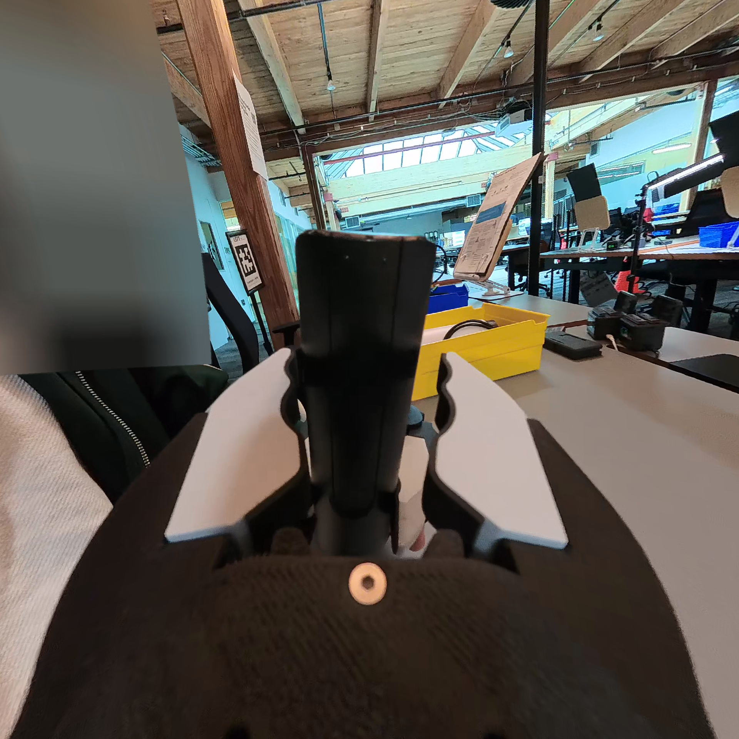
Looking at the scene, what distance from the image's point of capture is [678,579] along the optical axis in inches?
8.74

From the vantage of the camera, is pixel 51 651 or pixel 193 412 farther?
pixel 193 412

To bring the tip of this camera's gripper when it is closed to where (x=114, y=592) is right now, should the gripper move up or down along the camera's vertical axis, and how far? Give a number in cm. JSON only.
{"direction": "down", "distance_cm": 4.5}

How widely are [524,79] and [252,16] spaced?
4.286 meters

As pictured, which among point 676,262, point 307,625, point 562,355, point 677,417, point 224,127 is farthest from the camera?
point 676,262

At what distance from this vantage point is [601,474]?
32.4 cm

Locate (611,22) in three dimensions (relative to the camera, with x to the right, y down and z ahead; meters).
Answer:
(3.295, -4.714, 4.217)

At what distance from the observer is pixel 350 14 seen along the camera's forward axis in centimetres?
333.5

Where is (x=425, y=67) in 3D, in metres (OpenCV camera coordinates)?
(0.829, -4.439, 4.558)

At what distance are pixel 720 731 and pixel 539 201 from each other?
174.4 cm

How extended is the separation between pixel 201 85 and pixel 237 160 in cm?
34.5

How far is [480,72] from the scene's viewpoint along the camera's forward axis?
15.906 feet

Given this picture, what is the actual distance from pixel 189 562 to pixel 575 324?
93.4 centimetres

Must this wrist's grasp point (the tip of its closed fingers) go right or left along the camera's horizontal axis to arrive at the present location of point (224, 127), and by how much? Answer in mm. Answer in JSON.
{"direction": "left", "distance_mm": 740}

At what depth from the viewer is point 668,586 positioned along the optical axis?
8.63 inches

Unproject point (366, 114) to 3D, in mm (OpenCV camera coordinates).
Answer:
(-45, -4008, 4866)

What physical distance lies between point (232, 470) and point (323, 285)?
2.19 inches

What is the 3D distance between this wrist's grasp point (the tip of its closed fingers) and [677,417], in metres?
0.462

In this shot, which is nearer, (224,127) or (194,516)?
(194,516)

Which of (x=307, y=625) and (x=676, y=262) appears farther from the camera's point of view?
(x=676, y=262)

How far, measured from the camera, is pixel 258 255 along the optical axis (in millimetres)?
1793

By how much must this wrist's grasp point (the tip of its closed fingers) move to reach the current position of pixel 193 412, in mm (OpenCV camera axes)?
(-222, 62, 248)

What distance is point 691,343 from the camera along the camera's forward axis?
580 millimetres

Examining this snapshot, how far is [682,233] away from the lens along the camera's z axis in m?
2.674

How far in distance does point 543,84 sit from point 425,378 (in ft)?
5.144

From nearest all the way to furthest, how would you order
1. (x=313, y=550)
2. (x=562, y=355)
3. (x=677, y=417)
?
(x=313, y=550), (x=677, y=417), (x=562, y=355)

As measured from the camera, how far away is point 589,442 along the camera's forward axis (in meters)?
0.375
